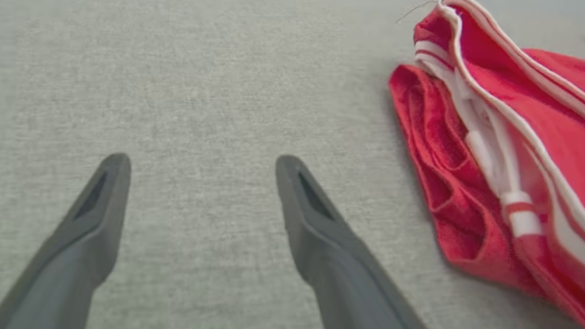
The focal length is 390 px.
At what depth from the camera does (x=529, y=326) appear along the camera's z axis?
0.517ft

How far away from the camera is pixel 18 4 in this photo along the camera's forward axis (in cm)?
21.2

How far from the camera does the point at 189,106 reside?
0.600ft

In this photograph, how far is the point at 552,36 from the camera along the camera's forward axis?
0.425 metres

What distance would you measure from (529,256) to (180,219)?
12.8cm

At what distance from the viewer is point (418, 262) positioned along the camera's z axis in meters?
0.161

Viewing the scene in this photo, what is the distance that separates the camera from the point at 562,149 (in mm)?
195

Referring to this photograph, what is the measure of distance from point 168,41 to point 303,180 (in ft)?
0.537

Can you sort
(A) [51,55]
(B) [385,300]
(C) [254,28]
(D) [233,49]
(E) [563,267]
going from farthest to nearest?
(C) [254,28] > (D) [233,49] > (A) [51,55] > (E) [563,267] > (B) [385,300]

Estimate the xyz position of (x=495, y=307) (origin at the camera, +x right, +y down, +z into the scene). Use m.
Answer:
(0.073, 0.052, 0.158)

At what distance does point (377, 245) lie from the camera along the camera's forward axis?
16.0cm

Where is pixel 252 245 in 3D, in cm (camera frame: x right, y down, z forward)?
(-1.5, 2.9, 14.2)

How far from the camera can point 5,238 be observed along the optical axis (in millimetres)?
114

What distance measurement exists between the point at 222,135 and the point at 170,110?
0.028 meters

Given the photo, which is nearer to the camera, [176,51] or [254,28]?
[176,51]

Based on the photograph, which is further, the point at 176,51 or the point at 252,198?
the point at 176,51

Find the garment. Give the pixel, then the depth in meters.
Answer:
(566, 182), 0.164 meters

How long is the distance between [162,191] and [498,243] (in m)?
0.129
